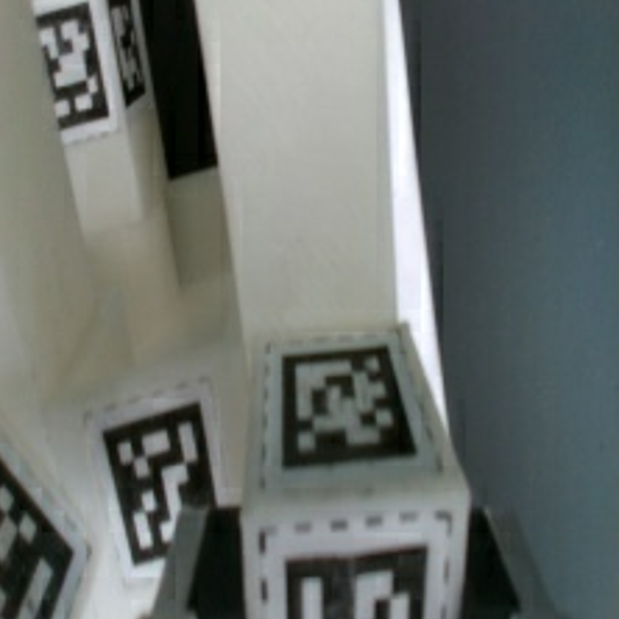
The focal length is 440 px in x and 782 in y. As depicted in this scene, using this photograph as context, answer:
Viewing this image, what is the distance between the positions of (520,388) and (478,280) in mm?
39

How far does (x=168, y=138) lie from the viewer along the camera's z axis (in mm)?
175

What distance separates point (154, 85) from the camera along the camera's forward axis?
17.5cm

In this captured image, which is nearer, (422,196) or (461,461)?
(422,196)

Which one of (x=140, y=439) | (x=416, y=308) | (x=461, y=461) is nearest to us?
(x=140, y=439)

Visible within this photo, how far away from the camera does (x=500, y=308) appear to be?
197mm

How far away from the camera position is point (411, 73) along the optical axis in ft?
0.568

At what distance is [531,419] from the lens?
0.688 ft

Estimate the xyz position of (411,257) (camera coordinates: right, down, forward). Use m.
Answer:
(0.037, -0.011, 0.159)

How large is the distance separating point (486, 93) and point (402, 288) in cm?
5.9

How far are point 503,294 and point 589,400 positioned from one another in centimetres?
5.6

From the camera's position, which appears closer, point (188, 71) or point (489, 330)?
point (188, 71)

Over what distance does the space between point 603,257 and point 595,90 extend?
43 mm

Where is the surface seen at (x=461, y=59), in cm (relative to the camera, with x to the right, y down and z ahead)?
(6.0, -5.5, 17.2)

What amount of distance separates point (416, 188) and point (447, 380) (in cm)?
7.1

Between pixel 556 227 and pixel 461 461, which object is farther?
pixel 461 461

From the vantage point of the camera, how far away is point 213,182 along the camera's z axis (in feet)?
0.505

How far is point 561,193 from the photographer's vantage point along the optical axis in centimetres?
18.5

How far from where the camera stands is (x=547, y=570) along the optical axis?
0.229 m

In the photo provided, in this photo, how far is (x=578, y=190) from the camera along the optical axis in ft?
0.607

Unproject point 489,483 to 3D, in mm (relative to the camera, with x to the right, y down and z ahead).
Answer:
(89, 48, 217)

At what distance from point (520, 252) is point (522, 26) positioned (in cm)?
5.3

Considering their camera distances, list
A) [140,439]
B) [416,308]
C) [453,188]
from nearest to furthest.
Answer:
[140,439]
[416,308]
[453,188]
